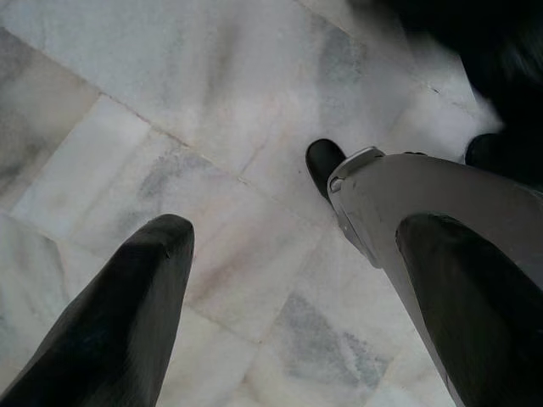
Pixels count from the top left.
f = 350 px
From the camera, the spot at pixel [27, 320] is more distant than the spot at pixel [344, 67] by 103 mm.
Relative to the camera, the spot at pixel [38, 275] sits at a depth of 680 mm.
In this image, the depth of the spot at pixel [402, 227] is roughly 107 mm.
The z-distance from the camera to the spot at pixel [389, 137] is 607 mm.
The vector from the spot at pixel [344, 67] to the spot at pixel [271, 386] has a length of 621 mm.
Seen from the camera, the spot at pixel [299, 142] lies at a depth of 615 mm.
